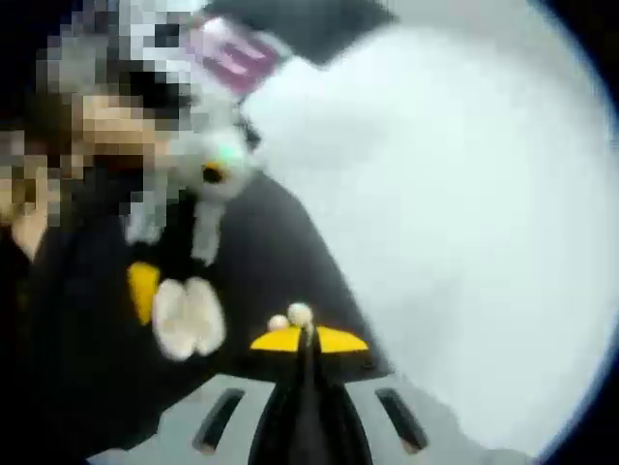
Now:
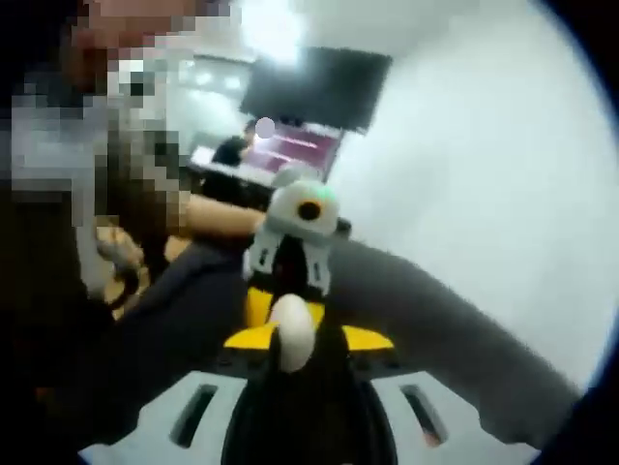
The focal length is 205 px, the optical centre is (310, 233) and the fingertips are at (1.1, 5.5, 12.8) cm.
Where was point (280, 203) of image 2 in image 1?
[188, 159]
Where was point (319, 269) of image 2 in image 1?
[209, 234]
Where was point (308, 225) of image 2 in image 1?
[213, 187]
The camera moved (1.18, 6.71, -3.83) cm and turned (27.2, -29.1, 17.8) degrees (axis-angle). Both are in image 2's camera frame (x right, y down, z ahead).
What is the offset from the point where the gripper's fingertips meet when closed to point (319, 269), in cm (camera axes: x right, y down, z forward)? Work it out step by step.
In image 1: (209, 234)
Lens distortion: small
With the camera's turn undone = (209, 234) rotated by (-27.2, 29.1, -17.8) degrees = (336, 351)
Disparity in y = 351 - 269 = 82 px
Pixels from centre = 351 - 233 = 118 px
Depth = (focal length * move down - pixels from centre * move ahead) / disparity = (205 * 6.71 - 118 * (-3.83)) / 82 = (1375.55 - (-451.94)) / 82 = 1827.49 / 82 = 22.3 cm
Right of the camera = (x - centre x) * depth / focal length = (319 - 310) * 22.3 / 205 = 1.0 cm
Down from the camera = (y - centre y) * depth / focal length = (269 - 233) * 22.3 / 205 = 3.9 cm
From the fingertips = (right, down, depth) - fingertips = (1.0, 3.9, 22.3) - (1.1, 5.5, 12.8) = (-0.1, -1.6, 9.5) cm
Between the fingers? no
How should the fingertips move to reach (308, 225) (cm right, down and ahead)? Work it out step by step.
In image 1: (213, 187)
Lens distortion: small
With the camera's turn undone = (213, 187) rotated by (-27.2, 29.1, -17.8) degrees = (329, 301)
Disparity in y = 301 - 225 = 76 px
Pixels from centre = 301 - 233 = 68 px
Depth = (focal length * move down - pixels from centre * move ahead) / disparity = (205 * 6.71 - 68 * (-3.83)) / 76 = (1375.55 - (-260.44)) / 76 = 1635.99 / 76 = 21.5 cm
Right of the camera = (x - centre x) * depth / focal length = (308 - 310) * 21.5 / 205 = -0.2 cm
Down from the camera = (y - centre y) * depth / focal length = (225 - 233) * 21.5 / 205 = -0.8 cm
From the fingertips = (right, down, depth) - fingertips = (-0.2, -0.8, 21.5) - (1.1, 5.5, 12.8) = (-1.3, -6.3, 8.7) cm
Between the fingers? no
